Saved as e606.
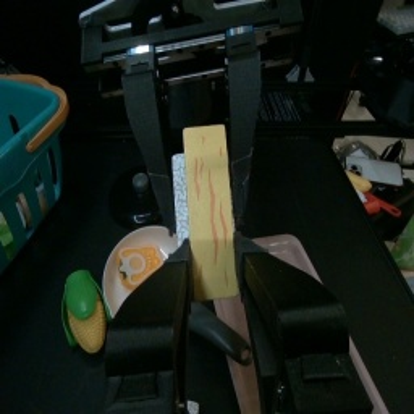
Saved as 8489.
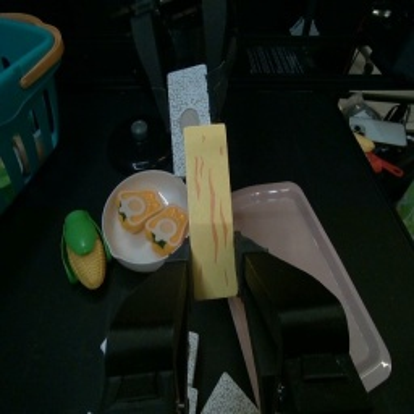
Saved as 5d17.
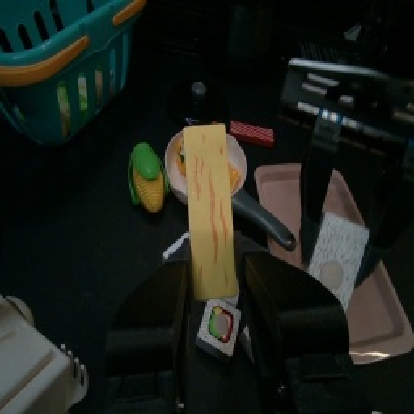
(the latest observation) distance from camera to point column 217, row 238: 0.131 m.
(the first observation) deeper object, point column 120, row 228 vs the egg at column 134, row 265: Point column 120, row 228.
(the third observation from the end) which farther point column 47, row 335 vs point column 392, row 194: Point column 392, row 194.
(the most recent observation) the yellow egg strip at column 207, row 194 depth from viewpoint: 0.134 m.
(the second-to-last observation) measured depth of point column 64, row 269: 0.334 m.
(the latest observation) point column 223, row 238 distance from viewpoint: 0.131 m.
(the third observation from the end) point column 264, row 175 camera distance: 0.510 m.
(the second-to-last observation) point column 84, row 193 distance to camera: 0.406 m.
